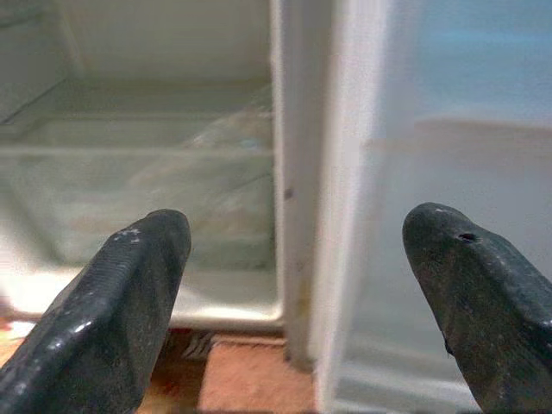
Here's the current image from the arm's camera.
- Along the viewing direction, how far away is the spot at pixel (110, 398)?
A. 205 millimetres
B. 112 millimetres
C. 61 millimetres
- C
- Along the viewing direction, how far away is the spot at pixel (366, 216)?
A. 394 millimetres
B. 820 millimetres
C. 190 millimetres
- C
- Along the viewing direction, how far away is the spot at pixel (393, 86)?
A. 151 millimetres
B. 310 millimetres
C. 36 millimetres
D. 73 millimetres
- A
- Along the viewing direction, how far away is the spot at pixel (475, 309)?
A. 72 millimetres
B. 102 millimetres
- A
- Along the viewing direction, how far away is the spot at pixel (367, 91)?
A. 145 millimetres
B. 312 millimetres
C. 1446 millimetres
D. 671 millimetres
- A
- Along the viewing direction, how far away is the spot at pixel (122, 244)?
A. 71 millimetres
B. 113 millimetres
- A
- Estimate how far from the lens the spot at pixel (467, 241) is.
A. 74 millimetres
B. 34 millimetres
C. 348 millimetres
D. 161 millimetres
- A
